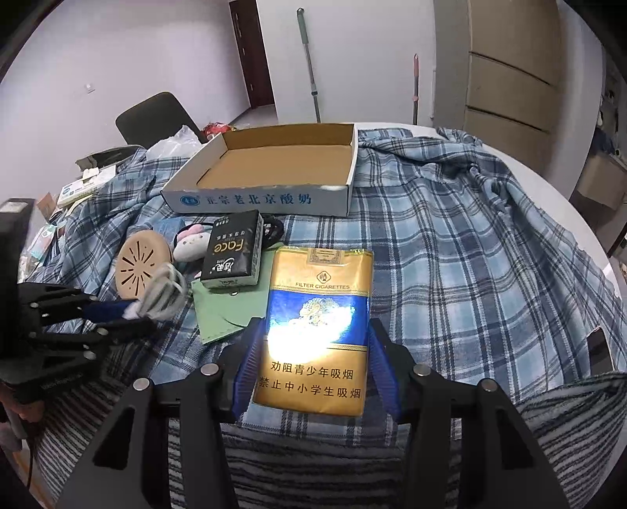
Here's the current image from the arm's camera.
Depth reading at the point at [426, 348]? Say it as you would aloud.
Six inches.

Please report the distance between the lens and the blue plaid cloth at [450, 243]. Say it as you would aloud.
Eight inches.

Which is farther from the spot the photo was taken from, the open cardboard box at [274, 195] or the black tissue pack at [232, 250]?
The open cardboard box.

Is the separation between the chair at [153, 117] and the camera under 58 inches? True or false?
True.

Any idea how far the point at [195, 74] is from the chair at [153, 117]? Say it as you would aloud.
Eighty-three inches.

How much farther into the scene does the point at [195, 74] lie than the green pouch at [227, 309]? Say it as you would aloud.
Sixty-nine inches.

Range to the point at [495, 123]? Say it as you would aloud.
Twenty-six inches.

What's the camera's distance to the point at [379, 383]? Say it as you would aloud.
Three inches.

